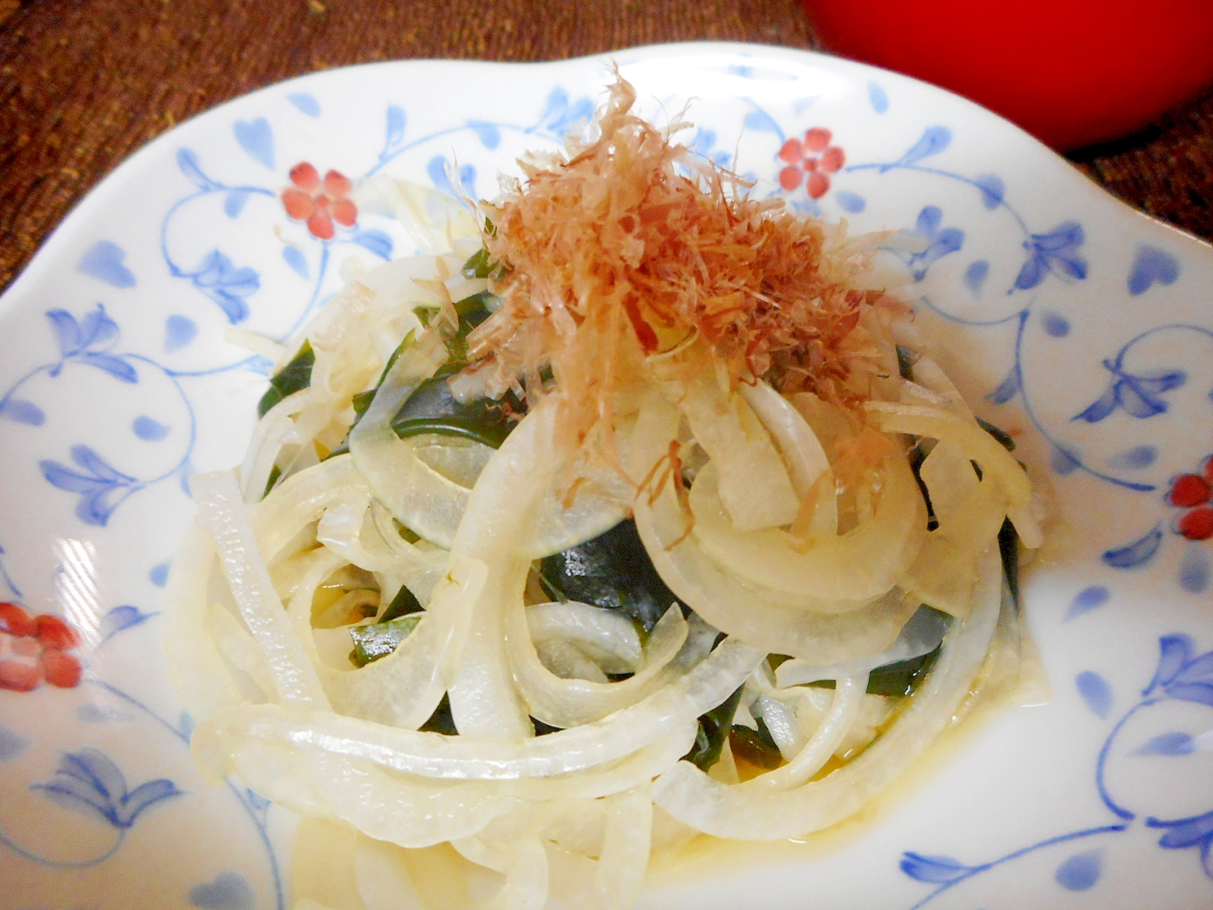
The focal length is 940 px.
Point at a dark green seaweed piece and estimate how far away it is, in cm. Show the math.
Pixel: (610, 575)
Edge pixels: (544, 558), (677, 598)
Size in the image = sqrt((677 - 544)**2 + (598 - 558)**2) = 139 px
Actual size ~ 1.6 cm
Depth = focal length * actual size / size in the image = 940 * 1.6 / 139 = 10.8 cm
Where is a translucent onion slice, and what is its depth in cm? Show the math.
Pixel: (486, 751)
Edge pixels: (195, 751), (748, 673)
Size in the image = sqrt((748 - 195)**2 + (751 - 673)**2) = 558 px
Actual size ~ 6.2 cm
Depth = focal length * actual size / size in the image = 940 * 6.2 / 558 = 10.4 cm
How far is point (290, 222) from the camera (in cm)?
15.5
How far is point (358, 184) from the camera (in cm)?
15.7
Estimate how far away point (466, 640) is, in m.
0.105
